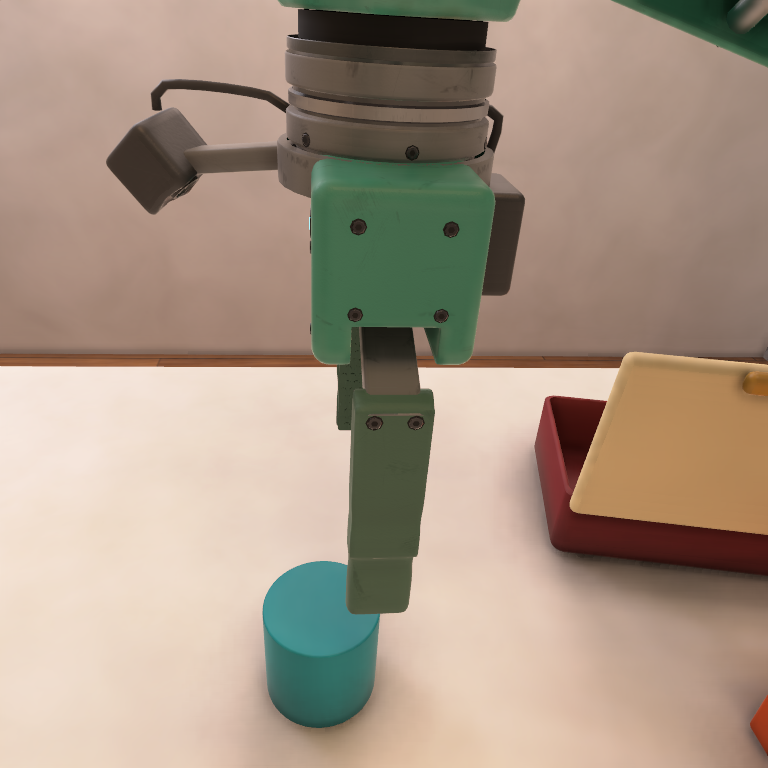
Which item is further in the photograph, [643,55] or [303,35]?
[643,55]

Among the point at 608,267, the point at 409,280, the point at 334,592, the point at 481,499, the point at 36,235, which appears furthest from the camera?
the point at 608,267

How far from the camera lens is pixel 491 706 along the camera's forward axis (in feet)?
1.037

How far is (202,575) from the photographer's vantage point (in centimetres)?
37.7

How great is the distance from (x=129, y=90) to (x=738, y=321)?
235.0 cm

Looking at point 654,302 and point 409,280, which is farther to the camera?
point 654,302

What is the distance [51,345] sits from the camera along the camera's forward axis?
226.0 cm

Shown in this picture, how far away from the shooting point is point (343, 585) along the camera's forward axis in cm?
30.8

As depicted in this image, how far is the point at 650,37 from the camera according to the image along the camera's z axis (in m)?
1.918

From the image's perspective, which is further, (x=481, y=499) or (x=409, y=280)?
(x=481, y=499)

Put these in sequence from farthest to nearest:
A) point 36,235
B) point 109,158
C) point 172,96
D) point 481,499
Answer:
point 36,235 > point 172,96 > point 481,499 > point 109,158

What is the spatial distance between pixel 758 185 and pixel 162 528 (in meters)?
2.449

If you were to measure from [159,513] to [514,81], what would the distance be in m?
1.927

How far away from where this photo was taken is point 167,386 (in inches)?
21.90

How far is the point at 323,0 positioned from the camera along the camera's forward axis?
160 mm

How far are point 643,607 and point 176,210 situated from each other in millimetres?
2006

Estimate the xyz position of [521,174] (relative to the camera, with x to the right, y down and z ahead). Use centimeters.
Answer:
(46.4, -70.7, 209.9)

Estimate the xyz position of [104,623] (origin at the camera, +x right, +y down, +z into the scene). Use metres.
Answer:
(-0.155, 0.133, 0.345)

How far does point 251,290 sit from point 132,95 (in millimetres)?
699

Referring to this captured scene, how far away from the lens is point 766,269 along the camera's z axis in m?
2.375

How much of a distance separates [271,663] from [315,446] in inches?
8.52

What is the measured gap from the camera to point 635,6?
0.177 metres

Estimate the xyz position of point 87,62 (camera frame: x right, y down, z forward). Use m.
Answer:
(-0.863, -0.936, 1.812)
